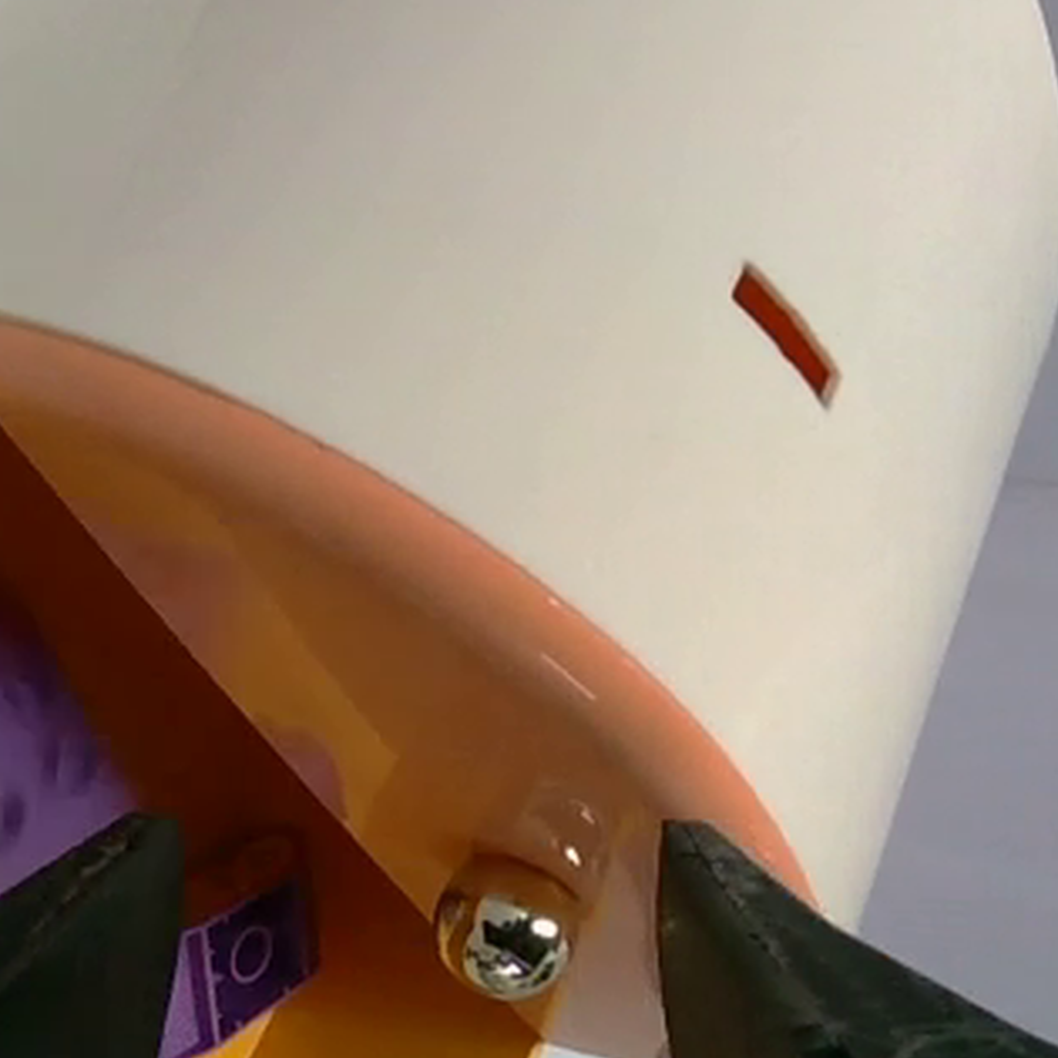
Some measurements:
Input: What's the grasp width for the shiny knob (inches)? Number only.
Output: 0.9
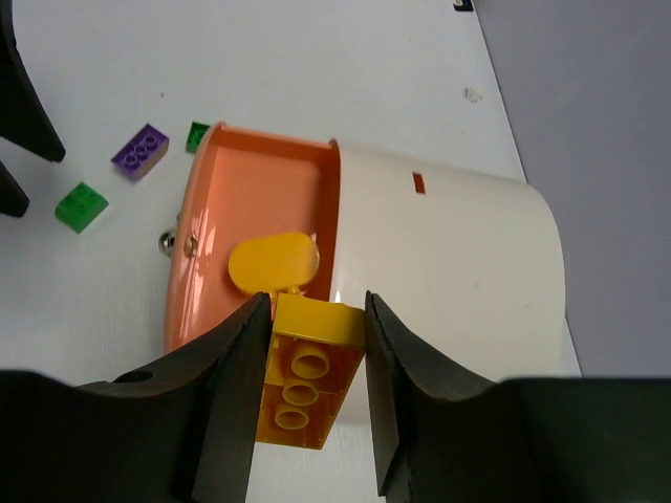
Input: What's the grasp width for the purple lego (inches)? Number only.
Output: 1.5
